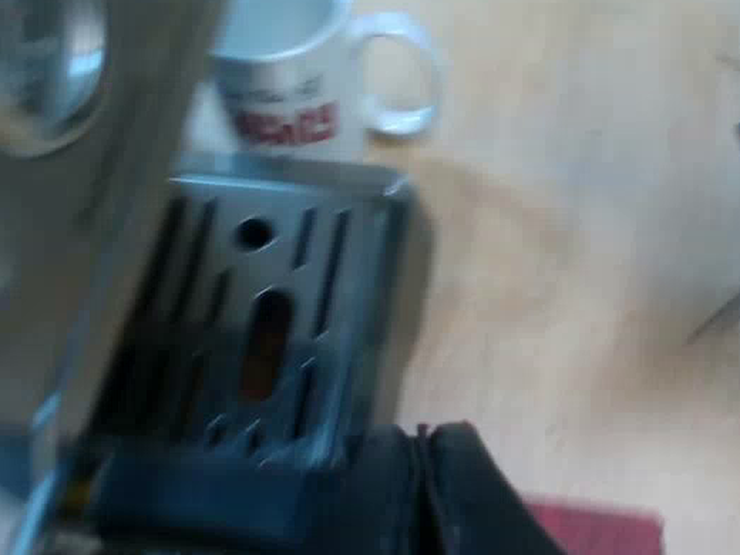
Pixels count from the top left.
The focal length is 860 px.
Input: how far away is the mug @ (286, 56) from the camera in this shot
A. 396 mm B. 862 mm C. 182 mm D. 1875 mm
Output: A. 396 mm
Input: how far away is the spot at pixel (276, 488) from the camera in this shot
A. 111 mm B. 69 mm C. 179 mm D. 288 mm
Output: C. 179 mm
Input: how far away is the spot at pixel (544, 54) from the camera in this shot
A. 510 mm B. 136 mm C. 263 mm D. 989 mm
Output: A. 510 mm
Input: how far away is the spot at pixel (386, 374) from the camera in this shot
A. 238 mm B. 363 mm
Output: B. 363 mm
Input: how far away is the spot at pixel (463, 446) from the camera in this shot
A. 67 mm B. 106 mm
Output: B. 106 mm
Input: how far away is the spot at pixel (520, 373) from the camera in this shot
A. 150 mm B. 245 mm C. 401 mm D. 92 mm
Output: C. 401 mm
